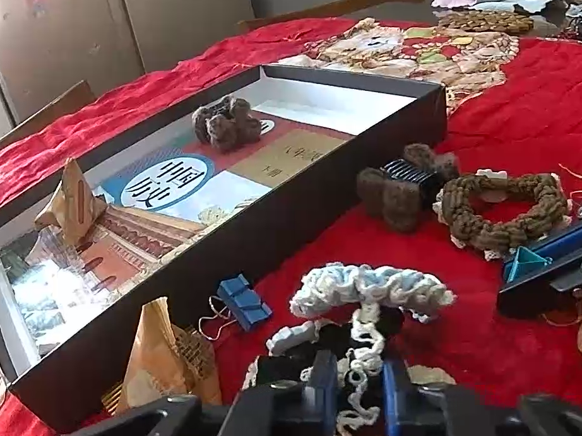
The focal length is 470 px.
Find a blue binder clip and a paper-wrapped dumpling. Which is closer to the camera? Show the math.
Blue binder clip: at (243, 301), depth ≈ 22.1 cm
Paper-wrapped dumpling: at (69, 202), depth ≈ 27.6 cm
Comparison: 22.1 < 27.6
Closer to the camera: blue binder clip
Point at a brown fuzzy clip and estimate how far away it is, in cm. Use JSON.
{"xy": [228, 122], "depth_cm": 35.1}
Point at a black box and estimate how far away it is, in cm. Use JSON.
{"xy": [338, 178], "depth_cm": 26.7}
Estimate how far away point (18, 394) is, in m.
0.155
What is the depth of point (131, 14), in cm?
124.4
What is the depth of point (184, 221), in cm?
29.4
